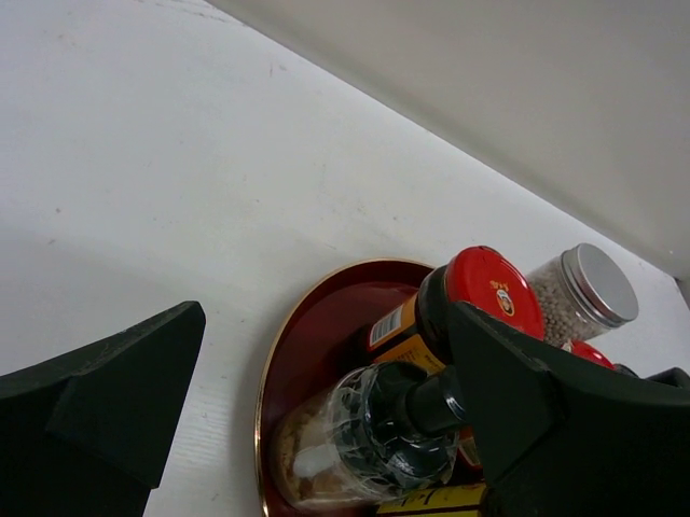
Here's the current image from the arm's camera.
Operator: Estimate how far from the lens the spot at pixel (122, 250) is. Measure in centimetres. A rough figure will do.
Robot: 28
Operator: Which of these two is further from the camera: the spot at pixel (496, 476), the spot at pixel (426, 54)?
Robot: spot at pixel (426, 54)
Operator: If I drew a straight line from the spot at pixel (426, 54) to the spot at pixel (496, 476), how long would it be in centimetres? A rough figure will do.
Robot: 55
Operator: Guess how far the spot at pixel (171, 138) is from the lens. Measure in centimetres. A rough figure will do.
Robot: 35
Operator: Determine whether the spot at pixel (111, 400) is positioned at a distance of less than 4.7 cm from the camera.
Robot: no
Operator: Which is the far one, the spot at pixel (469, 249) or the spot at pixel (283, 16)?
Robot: spot at pixel (283, 16)
